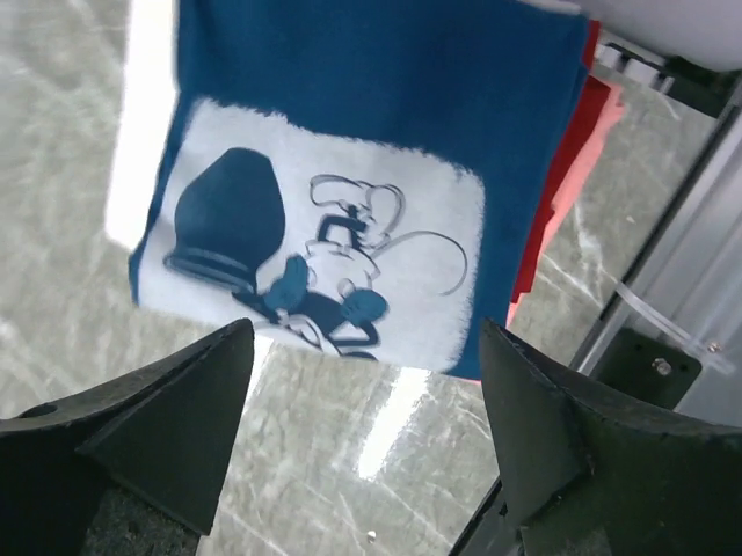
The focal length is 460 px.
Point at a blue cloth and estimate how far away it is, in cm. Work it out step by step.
Position in the image: (362, 147)
Edges: (171, 129), (538, 199)
Apparent span = √((538 - 171)² + (199 - 129)²) = 374 px
Real span ≈ 21.6 cm
Depth = focal length · real span / apparent span = 460 · 21.6 / 374 = 26.6 cm
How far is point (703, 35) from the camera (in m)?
0.291
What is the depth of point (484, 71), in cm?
24.4
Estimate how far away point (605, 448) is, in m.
0.064
